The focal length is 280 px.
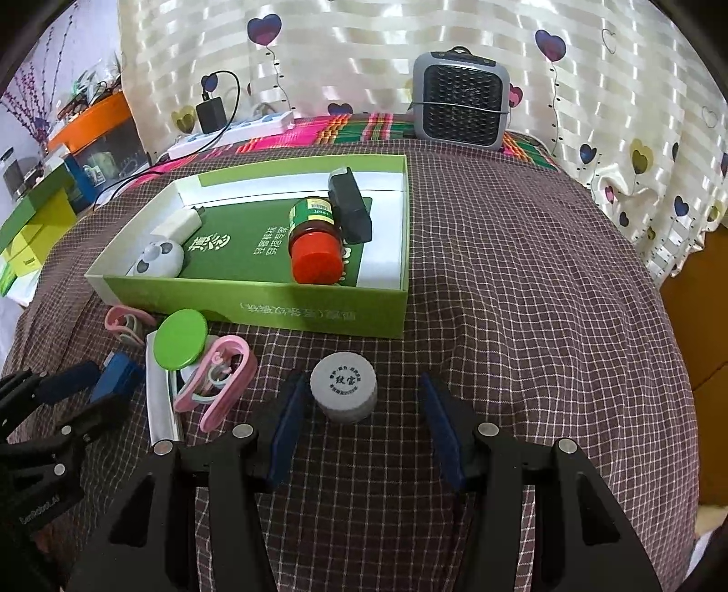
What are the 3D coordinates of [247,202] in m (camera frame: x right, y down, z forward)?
(-0.105, -0.094, 0.228)

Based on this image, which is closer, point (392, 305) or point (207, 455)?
point (207, 455)

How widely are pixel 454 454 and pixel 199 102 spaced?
69.8cm

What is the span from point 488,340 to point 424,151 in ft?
0.838

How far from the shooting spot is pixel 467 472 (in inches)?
2.48

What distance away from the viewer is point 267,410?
8.6 centimetres

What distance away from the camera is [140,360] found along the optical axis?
134 mm

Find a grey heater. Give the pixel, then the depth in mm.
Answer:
[462, 106], 247 mm

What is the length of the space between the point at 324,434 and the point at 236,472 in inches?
2.22

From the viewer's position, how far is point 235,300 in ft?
0.414

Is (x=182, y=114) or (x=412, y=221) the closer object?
(x=412, y=221)

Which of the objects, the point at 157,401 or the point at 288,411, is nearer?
the point at 288,411

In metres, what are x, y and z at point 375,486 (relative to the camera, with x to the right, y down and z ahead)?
(0.005, 0.072, 0.095)

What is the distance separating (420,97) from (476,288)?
254 mm

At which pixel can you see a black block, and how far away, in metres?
(349,205), 0.163 metres

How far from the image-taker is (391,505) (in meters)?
0.089

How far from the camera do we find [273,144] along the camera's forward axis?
34.0cm

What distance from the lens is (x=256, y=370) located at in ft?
0.424

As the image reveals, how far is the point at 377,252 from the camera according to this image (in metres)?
0.174

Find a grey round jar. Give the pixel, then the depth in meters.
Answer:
[344,387], 0.104 meters
